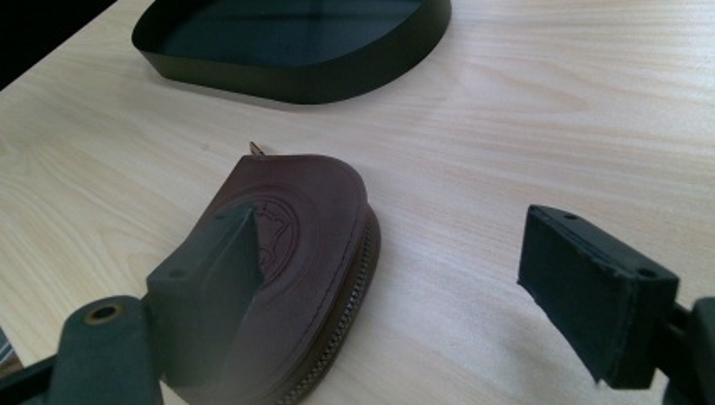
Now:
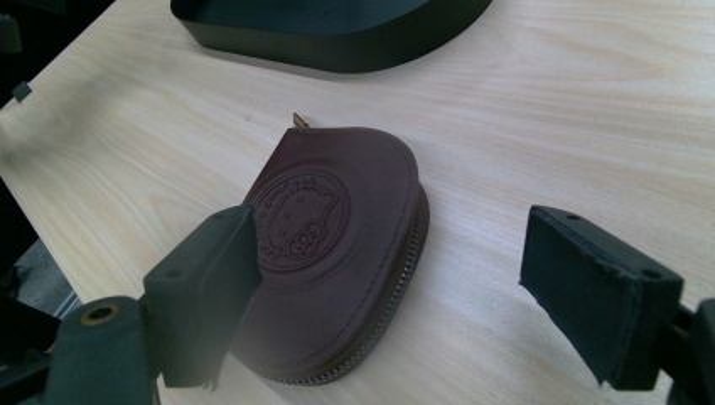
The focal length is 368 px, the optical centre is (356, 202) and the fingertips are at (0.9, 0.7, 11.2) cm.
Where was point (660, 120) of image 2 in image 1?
[588, 148]
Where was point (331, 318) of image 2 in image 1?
[276, 345]
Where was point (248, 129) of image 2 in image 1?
[205, 157]
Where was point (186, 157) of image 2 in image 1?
[139, 186]
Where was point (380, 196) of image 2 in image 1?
[329, 220]
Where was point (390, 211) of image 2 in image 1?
[338, 235]
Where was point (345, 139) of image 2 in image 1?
[297, 165]
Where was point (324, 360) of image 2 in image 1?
[268, 390]
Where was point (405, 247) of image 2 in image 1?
[353, 271]
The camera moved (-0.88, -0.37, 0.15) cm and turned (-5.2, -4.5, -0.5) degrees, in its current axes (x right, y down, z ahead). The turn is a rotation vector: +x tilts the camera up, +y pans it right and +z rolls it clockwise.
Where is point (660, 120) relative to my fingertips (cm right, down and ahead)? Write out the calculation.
Match in image 1: (588, 148)
Lens distortion: small
With the camera's turn undone = (588, 148) rotated by (5.2, 4.5, 0.5) degrees = (636, 112)
Parallax in x = 636 - 660 = -24 px
Pixels from centre = 636 - 356 = 280 px
Depth = (focal length * move right - pixels from centre * move ahead) / parallax = (368 * (-0.88) - 280 * 0.15) / (-24) = (-323.84 - 42) / (-24) = -365.84 / (-24) = 15.2 cm
Right of the camera = (x - centre x) * depth / focal length = (660 - 356) * 15.2 / 368 = 12.6 cm
Down from the camera = (y - centre y) * depth / focal length = (120 - 202) * 15.2 / 368 = -3.4 cm
From the fingertips = (right, down, depth) - fingertips = (12.6, -3.4, 15.2) - (0.9, 0.7, 11.2) = (11.7, -4.1, 4.0) cm
If I closed now, would that point be between the fingertips? no
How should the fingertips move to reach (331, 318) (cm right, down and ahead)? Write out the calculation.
Match in image 1: (276, 345)
Lens distortion: small
With the camera's turn undone = (276, 345) rotated by (5.2, 4.5, 0.5) degrees = (307, 306)
Parallax in x = 307 - 331 = -24 px
Pixels from centre = 307 - 356 = -49 px
Depth = (focal length * move right - pixels from centre * move ahead) / parallax = (368 * (-0.88) - (-49) * 0.15) / (-24) = (-323.84 - (-7.35)) / (-24) = -316.49 / (-24) = 13.2 cm
Right of the camera = (x - centre x) * depth / focal length = (331 - 356) * 13.2 / 368 = -0.9 cm
Down from the camera = (y - centre y) * depth / focal length = (318 - 202) * 13.2 / 368 = 4.2 cm
From the fingertips = (right, down, depth) - fingertips = (-0.9, 4.2, 13.2) - (0.9, 0.7, 11.2) = (-1.8, 3.5, 2.0) cm
If I closed now, would that point be between the fingertips? no
